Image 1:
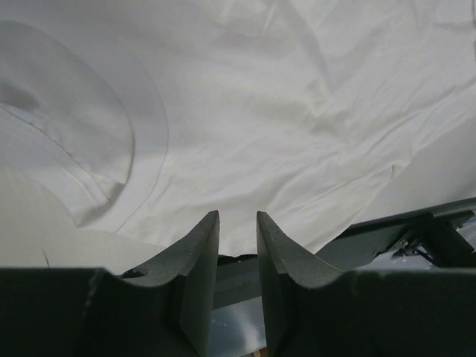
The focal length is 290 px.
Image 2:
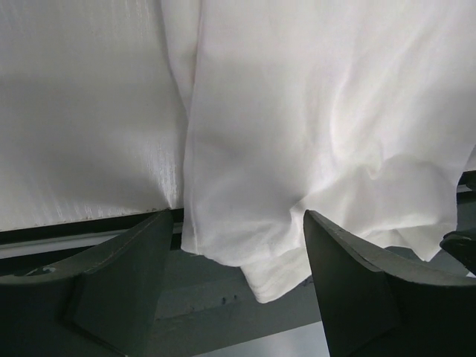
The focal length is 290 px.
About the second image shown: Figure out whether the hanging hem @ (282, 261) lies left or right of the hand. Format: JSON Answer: {"answer": "right"}
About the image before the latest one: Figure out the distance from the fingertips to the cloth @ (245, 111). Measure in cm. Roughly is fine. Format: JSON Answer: {"answer_cm": 7}
